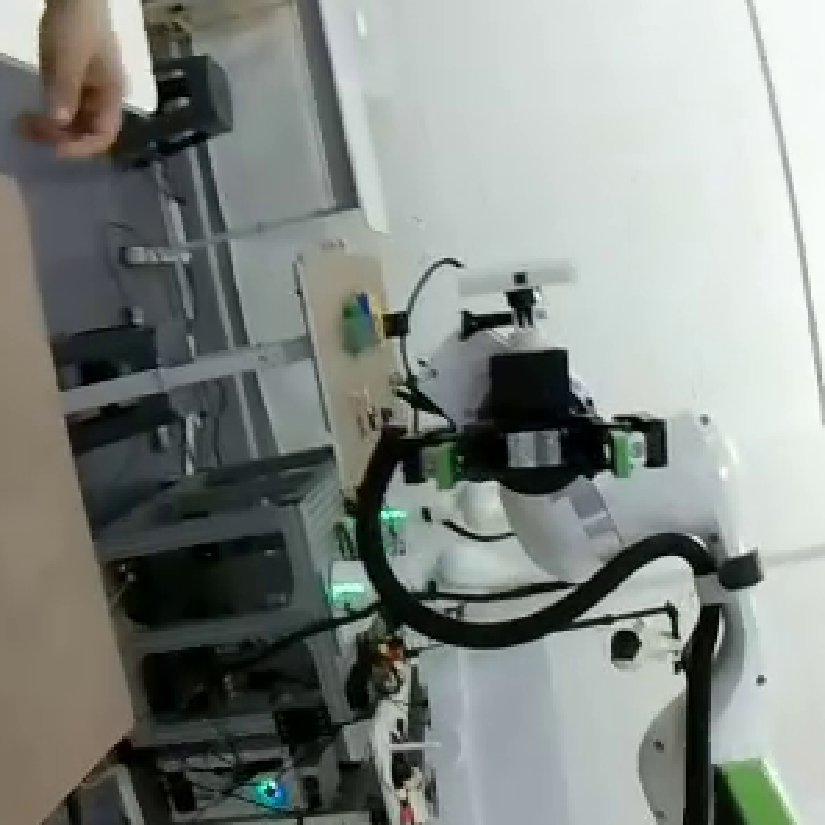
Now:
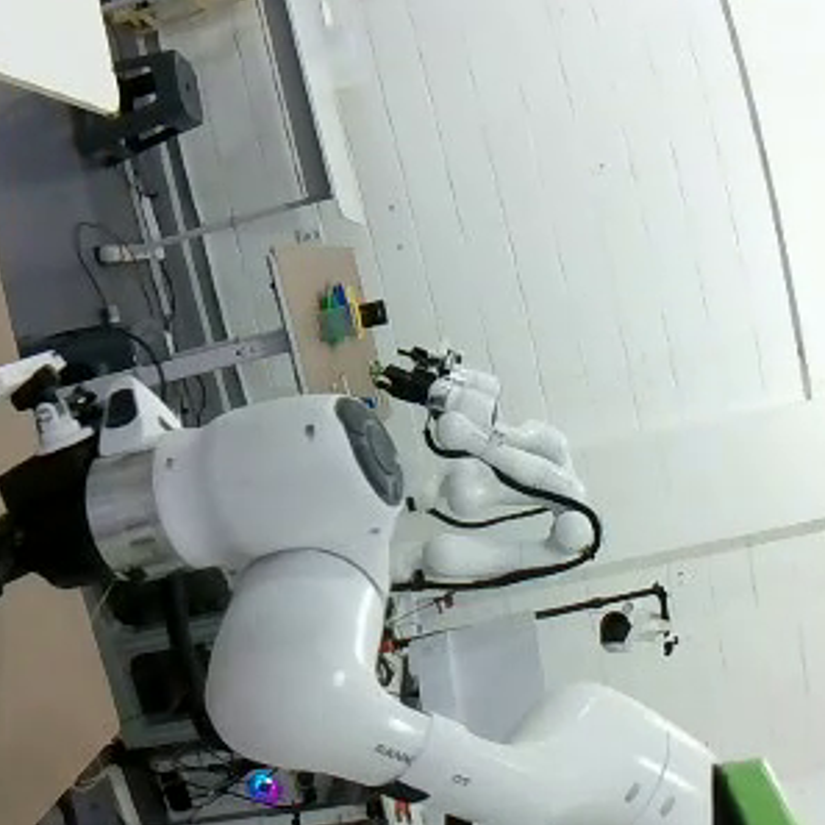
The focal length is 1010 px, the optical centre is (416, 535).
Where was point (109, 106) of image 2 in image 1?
[146, 106]
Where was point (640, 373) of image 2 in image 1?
[659, 393]
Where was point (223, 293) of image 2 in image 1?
[246, 298]
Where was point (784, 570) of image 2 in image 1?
[794, 593]
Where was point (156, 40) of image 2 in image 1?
[190, 44]
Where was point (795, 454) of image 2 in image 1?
[811, 479]
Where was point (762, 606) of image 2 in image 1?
[772, 630]
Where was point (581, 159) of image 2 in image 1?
[608, 177]
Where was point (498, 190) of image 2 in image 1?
[524, 205]
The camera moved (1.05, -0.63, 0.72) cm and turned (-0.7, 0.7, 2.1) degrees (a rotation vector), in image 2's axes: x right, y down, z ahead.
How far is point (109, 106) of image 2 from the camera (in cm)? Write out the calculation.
In image 1: (146, 106)
Lens distortion: too large to triangulate
Estimated depth ≈ 130.8 cm
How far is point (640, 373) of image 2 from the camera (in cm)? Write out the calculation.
In image 1: (659, 393)
Lens distortion: small
Corrected for the turn = (659, 393) rotated by (0.7, -0.7, -2.1) degrees = (641, 372)
Disparity in x = 641 - 640 = 1 px, too small to triangulate
Estimated depth ≈ 417.7 cm
